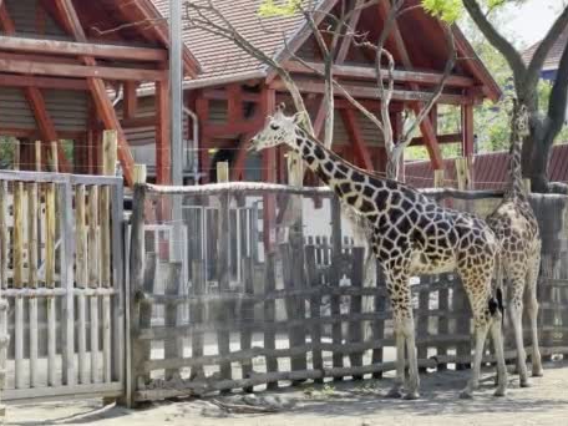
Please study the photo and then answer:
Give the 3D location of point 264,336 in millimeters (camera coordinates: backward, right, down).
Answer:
(-13187, -185, 1189)

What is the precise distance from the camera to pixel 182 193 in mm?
12320

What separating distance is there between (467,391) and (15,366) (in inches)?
176

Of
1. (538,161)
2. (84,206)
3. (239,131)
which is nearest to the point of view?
(84,206)

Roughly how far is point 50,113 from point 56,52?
12.4 feet

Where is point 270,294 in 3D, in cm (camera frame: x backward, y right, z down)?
(-1323, -13, 79)

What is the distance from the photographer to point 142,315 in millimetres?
12030

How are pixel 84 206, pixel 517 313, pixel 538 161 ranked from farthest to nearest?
pixel 538 161 > pixel 517 313 > pixel 84 206

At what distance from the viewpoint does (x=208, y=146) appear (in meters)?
27.3

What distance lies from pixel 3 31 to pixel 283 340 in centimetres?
1170

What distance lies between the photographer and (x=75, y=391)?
11.5 m

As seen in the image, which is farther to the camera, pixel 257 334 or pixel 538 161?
pixel 538 161

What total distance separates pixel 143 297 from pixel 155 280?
0.79 ft

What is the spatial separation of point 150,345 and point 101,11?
44.4ft

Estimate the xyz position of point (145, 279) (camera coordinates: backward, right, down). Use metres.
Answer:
(-12.10, -1.22, 0.59)

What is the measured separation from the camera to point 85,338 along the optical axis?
11.7 meters

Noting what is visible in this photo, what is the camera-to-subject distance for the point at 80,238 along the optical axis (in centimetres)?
1168

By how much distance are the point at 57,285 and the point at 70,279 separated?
114mm

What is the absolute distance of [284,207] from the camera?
1371 cm

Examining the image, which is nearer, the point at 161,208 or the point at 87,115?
the point at 161,208

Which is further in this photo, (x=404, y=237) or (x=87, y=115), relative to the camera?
(x=87, y=115)

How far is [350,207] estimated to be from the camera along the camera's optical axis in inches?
527

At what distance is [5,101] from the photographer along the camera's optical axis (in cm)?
2581
